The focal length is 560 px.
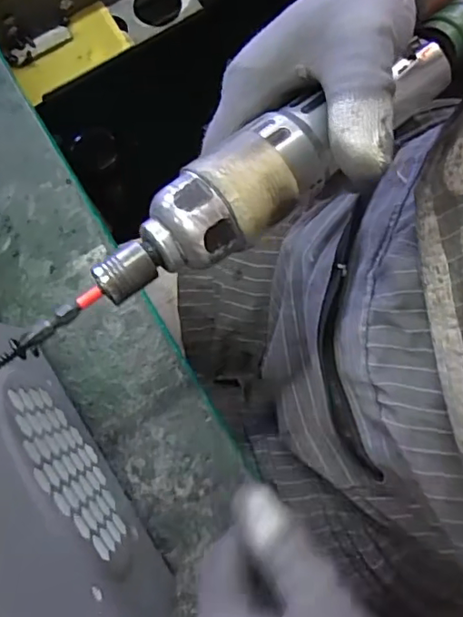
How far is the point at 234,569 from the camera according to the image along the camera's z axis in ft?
0.838

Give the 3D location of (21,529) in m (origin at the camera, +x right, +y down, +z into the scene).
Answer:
(-0.064, 0.066, 0.178)

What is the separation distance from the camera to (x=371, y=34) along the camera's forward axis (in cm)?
20.2

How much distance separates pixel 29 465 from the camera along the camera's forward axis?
20.7 centimetres

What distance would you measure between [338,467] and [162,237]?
24.5 centimetres

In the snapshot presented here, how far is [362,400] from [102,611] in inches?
7.77

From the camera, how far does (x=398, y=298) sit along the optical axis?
31.9 centimetres

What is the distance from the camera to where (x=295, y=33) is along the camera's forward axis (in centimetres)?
22.3

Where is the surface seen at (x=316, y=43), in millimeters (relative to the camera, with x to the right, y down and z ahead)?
(34, -106, 214)

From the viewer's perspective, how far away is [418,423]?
316 mm

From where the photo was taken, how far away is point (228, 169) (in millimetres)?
213

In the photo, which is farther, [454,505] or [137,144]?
[137,144]

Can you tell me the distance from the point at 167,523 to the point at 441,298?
18.5cm

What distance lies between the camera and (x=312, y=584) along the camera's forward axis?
0.777 ft

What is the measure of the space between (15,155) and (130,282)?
0.176 meters

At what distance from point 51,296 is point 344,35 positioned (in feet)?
0.711

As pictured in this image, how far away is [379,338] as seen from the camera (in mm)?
334

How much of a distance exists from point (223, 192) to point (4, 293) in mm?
180

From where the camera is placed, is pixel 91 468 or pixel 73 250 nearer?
pixel 91 468

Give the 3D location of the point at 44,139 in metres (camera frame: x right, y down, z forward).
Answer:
(-0.118, -0.107, 0.340)

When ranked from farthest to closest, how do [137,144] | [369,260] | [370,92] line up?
[137,144], [369,260], [370,92]

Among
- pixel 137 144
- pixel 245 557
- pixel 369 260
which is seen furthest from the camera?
pixel 137 144

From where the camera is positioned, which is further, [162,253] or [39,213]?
[39,213]
